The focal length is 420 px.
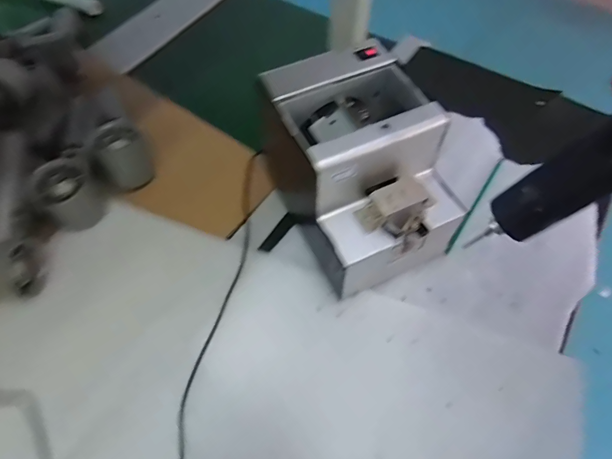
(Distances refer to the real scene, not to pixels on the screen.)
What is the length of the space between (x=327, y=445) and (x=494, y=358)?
0.163 meters

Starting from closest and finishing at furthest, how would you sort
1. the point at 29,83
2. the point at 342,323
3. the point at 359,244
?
the point at 359,244, the point at 342,323, the point at 29,83

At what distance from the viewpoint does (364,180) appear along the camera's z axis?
37.2 centimetres

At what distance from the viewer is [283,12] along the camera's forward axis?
28.28 inches

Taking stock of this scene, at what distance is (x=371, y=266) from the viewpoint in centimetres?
41.8

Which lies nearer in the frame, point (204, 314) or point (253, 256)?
point (204, 314)

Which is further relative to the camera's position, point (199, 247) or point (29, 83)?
point (29, 83)

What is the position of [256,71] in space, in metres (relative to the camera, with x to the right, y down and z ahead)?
(-0.092, -0.296, 0.776)

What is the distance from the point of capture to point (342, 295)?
0.403 meters

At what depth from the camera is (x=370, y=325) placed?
39.1cm

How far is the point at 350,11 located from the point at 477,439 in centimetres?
39.6

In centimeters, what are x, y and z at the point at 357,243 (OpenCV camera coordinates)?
(4.5, 1.3, 35.8)

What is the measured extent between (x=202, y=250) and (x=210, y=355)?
0.339 feet

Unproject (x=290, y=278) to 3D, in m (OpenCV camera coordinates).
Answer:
(-0.015, 0.048, 0.408)

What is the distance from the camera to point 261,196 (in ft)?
1.535

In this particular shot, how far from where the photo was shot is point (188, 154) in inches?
19.38

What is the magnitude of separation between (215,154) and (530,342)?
1.259 feet

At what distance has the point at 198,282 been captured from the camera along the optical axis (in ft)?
1.300

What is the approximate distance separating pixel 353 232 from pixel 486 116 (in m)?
0.415

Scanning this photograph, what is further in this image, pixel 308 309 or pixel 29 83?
pixel 29 83

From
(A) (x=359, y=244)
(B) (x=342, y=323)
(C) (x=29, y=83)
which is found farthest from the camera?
(C) (x=29, y=83)

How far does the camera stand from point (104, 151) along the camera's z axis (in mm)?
445

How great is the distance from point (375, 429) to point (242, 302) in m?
0.164
